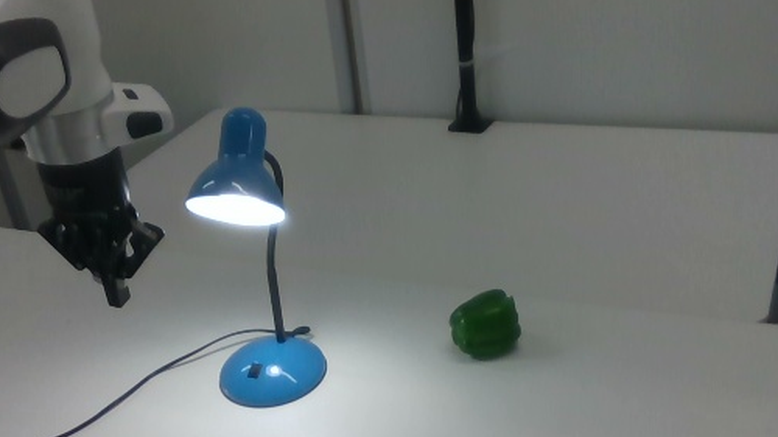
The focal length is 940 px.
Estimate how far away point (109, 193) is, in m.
0.860
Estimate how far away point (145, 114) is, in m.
0.836
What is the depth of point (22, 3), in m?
0.720
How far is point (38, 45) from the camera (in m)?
0.716
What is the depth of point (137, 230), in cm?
89.2
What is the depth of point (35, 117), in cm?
73.8
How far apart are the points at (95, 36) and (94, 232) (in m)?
0.186
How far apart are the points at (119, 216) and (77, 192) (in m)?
0.049
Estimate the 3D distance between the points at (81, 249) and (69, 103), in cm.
17.0
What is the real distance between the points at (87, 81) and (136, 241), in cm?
16.4
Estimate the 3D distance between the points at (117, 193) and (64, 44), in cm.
15.2
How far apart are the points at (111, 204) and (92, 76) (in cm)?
12.1
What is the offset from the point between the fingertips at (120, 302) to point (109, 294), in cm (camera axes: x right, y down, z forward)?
-0.6, -0.8, -1.8
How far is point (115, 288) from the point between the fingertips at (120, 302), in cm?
2.8
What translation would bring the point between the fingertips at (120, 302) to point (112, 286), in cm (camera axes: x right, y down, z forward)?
-0.1, -1.5, -2.7
